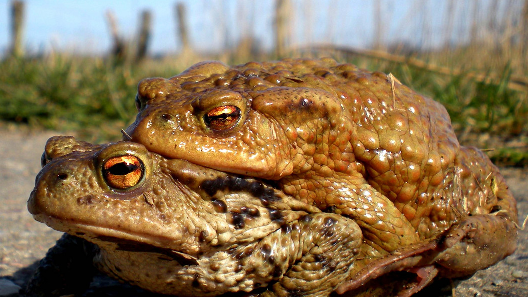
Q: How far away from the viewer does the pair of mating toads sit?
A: 0.168 meters
